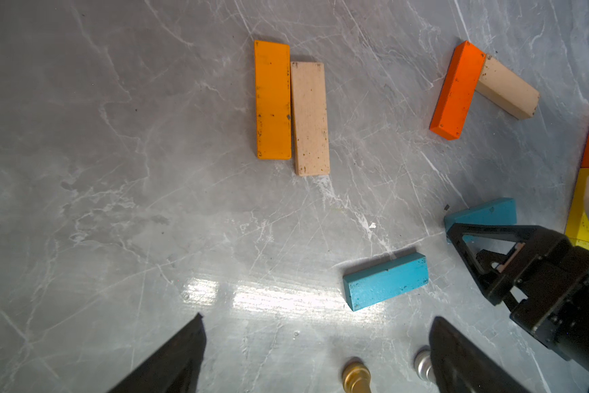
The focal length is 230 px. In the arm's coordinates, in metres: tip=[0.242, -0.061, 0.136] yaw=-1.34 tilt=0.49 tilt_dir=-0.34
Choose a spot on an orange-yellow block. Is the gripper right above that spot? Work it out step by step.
Orange-yellow block: pixel (271, 53)
Spot straight below the gripper: (282, 250)
Offset right in the picture ≈ -0.009 m
Offset up in the picture ≈ 0.157 m
Picture right, in the arm's axes = (cos(yaw), sin(yaw)) = (cos(-1.34), sin(-1.34)) = (0.229, -0.973)
Picture up, in the arm's axes = (-sin(yaw), cos(yaw)) = (0.973, 0.229)
Move = offset right · picture right + offset up · picture up = -0.009 · (0.229, -0.973) + 0.157 · (0.973, 0.229) = (0.151, 0.045) m
Target = tip + move = (0.242, -0.061) + (0.151, 0.045) = (0.393, -0.016) m
Length of the move = √(0.151² + 0.045²) = 0.158 m
Lined up (within 0.02 m)? 0.158 ≥ 0.02, so no
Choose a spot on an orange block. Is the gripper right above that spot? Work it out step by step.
Orange block: pixel (468, 60)
Spot straight below the gripper: (282, 250)
Offset right in the picture ≈ 0.190 m
Offset up in the picture ≈ 0.177 m
Picture right, in the arm's axes = (cos(yaw), sin(yaw)) = (cos(-1.34), sin(-1.34)) = (0.229, -0.973)
Picture up, in the arm's axes = (-sin(yaw), cos(yaw)) = (0.973, 0.229)
Move = offset right · picture right + offset up · picture up = 0.190 · (0.229, -0.973) + 0.177 · (0.973, 0.229) = (0.216, -0.144) m
Target = tip + move = (0.242, -0.061) + (0.216, -0.144) = (0.458, -0.205) m
Length of the move = √(0.216² + (-0.144)²) = 0.260 m
Lined up (within 0.02 m)? 0.260 ≥ 0.02, so no
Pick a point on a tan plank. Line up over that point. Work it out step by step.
Tan plank: pixel (307, 73)
Spot straight below the gripper: (282, 250)
Offset right in the picture ≈ 0.021 m
Offset up in the picture ≈ 0.146 m
Picture right, in the arm's axes = (cos(yaw), sin(yaw)) = (cos(-1.34), sin(-1.34)) = (0.229, -0.973)
Picture up, in the arm's axes = (-sin(yaw), cos(yaw)) = (0.973, 0.229)
Move = offset right · picture right + offset up · picture up = 0.021 · (0.229, -0.973) + 0.146 · (0.973, 0.229) = (0.147, 0.013) m
Target = tip + move = (0.242, -0.061) + (0.147, 0.013) = (0.389, -0.048) m
Length of the move = √(0.147² + 0.013²) = 0.148 m
Lined up before moving (within 0.02 m)? 0.148 ≥ 0.02, so no
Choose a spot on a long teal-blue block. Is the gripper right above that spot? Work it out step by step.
Long teal-blue block: pixel (395, 277)
Spot straight below the gripper: (282, 250)
Offset right in the picture ≈ 0.112 m
Offset up in the picture ≈ -0.030 m
Picture right, in the arm's axes = (cos(yaw), sin(yaw)) = (cos(-1.34), sin(-1.34)) = (0.229, -0.973)
Picture up, in the arm's axes = (-sin(yaw), cos(yaw)) = (0.973, 0.229)
Move = offset right · picture right + offset up · picture up = 0.112 · (0.229, -0.973) + (-0.030) · (0.973, 0.229) = (-0.004, -0.116) m
Target = tip + move = (0.242, -0.061) + (-0.004, -0.116) = (0.238, -0.177) m
Length of the move = √((-0.004)² + (-0.116)²) = 0.116 m
Lined up (within 0.02 m)? 0.116 ≥ 0.02, so no
